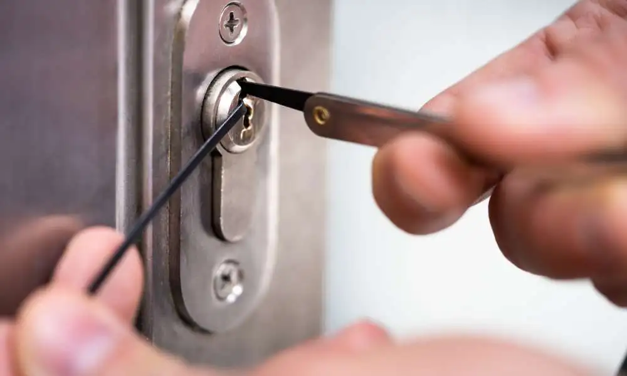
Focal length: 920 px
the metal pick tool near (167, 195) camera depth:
14.9 centimetres
